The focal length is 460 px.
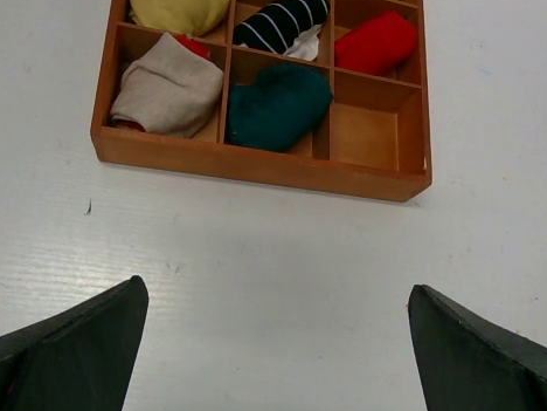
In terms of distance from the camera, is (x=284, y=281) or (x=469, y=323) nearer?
(x=469, y=323)

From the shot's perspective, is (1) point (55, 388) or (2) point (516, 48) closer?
(1) point (55, 388)

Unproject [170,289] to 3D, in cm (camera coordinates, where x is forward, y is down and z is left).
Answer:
(34.3, 6.3, 7.7)

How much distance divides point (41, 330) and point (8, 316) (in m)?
0.26

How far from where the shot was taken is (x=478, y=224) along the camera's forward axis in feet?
1.39

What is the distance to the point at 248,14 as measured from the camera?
16.87 inches

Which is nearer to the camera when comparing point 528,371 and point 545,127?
point 528,371

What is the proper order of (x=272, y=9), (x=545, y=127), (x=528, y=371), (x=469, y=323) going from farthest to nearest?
(x=545, y=127) → (x=272, y=9) → (x=469, y=323) → (x=528, y=371)

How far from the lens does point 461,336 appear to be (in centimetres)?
10.0

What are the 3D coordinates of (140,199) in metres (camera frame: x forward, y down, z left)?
(0.359, -0.004, 0.102)

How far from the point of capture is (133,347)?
13.8cm

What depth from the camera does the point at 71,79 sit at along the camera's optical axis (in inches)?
14.80

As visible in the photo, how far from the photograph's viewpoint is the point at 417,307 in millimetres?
136

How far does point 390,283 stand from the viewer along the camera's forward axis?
385 mm

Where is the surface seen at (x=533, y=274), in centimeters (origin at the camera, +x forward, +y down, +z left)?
(42.2, 6.6, -25.0)

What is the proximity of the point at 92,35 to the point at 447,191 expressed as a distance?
0.34 metres

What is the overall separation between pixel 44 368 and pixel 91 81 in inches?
13.11

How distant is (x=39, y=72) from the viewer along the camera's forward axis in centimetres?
37.2

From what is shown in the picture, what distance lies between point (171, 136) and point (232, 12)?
11.6 centimetres

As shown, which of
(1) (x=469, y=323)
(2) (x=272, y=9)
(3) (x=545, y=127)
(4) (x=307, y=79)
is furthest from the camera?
(3) (x=545, y=127)

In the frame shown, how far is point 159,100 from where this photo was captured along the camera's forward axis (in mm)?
337

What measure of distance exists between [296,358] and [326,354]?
0.03 metres

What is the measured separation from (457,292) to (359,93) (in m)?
0.20
